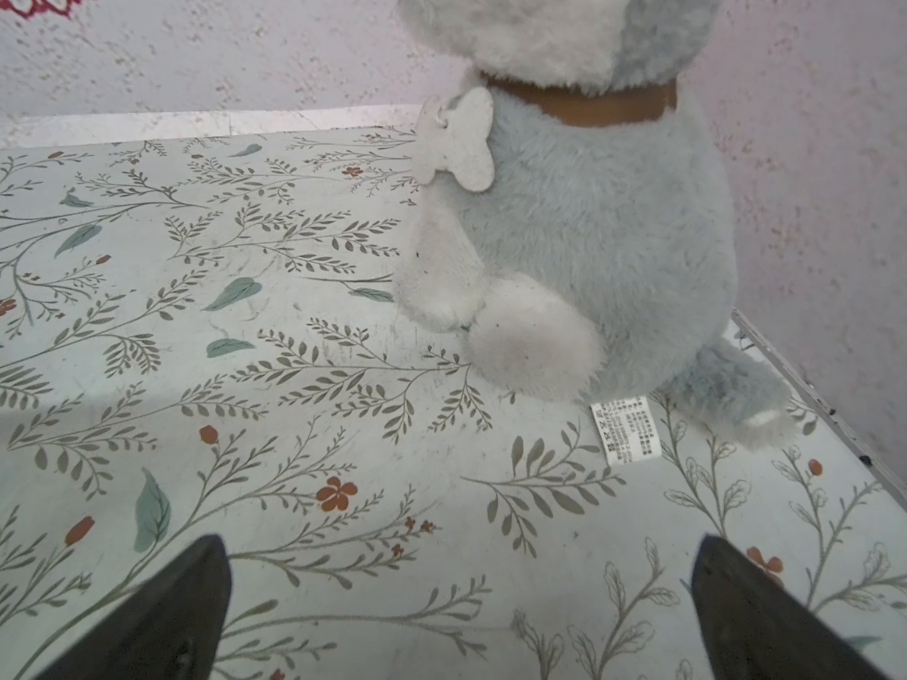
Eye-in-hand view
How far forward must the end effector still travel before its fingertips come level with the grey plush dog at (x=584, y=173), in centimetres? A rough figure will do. 11 centimetres
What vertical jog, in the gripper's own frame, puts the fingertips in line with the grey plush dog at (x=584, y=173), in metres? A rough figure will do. 0.05 metres up
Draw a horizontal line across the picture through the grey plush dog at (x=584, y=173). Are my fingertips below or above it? below
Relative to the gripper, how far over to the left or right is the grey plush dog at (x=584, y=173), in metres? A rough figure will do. 0.04 metres to the right
